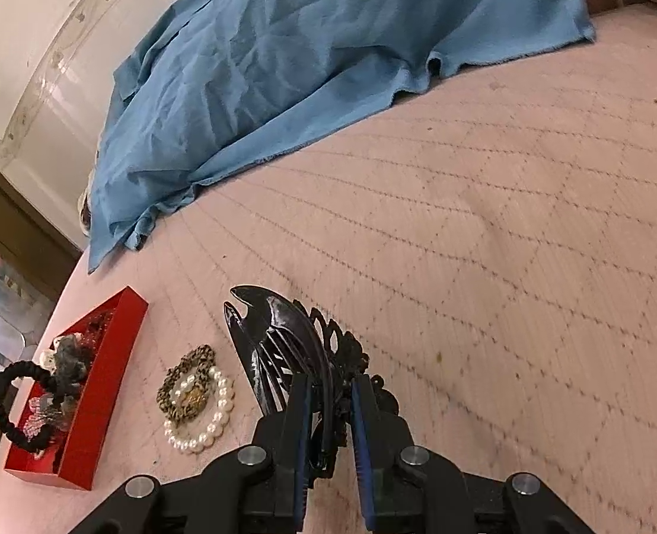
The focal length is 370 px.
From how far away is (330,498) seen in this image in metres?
0.143

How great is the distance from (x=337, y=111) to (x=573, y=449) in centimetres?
45.2

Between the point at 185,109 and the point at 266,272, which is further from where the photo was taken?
the point at 185,109

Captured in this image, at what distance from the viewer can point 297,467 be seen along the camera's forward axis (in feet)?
0.244

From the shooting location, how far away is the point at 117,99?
73.7cm

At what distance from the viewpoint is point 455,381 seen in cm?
15.3

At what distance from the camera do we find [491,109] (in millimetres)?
284

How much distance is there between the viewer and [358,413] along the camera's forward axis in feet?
0.322

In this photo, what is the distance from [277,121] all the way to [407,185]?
0.292m

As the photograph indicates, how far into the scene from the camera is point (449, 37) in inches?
15.54

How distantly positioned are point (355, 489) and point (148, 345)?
0.280m

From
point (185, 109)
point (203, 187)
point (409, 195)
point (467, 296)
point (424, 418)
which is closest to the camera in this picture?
point (424, 418)

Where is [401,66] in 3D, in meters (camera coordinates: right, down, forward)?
(0.097, -0.269, 0.425)

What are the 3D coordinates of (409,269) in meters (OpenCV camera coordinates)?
(0.049, 0.002, 0.217)

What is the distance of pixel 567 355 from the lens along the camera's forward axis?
0.422 feet

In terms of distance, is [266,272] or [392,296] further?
[266,272]

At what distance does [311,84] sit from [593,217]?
1.341 feet

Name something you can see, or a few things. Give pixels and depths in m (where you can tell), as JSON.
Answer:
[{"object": "leopard-print hair tie", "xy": [187, 381]}, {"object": "pearl bracelet", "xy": [204, 423]}, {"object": "red tray", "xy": [107, 349], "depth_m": 0.319}]
